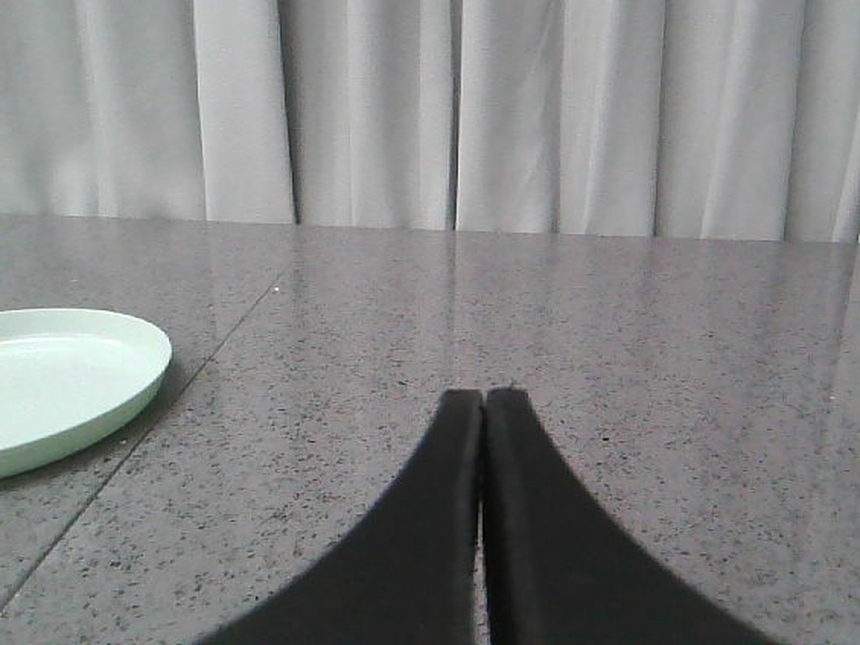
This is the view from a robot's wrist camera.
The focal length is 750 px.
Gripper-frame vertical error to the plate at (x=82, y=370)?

down: 15.7 cm

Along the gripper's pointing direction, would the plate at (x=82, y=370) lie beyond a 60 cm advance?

no

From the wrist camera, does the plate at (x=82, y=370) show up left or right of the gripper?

left

